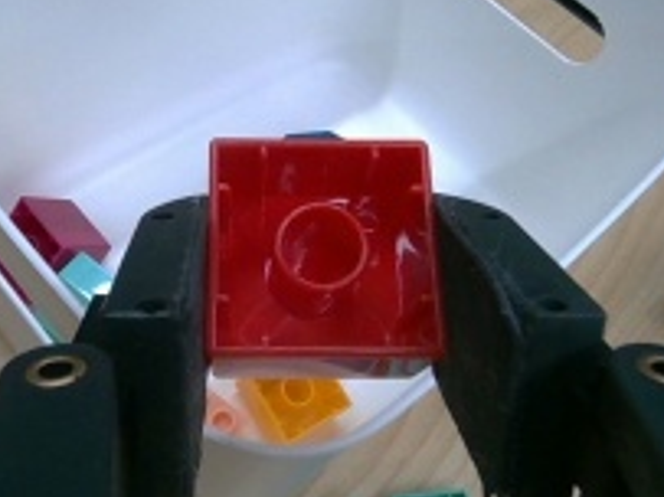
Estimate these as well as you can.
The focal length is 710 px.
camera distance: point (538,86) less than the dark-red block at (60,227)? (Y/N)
N
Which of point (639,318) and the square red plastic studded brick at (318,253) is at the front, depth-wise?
the square red plastic studded brick at (318,253)
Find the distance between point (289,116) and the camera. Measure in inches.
14.6 inches
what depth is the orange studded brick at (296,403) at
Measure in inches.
10.9 inches
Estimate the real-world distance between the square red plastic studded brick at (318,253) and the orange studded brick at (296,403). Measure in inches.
7.2 inches
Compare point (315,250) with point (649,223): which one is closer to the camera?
point (315,250)
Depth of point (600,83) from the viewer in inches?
12.5 inches
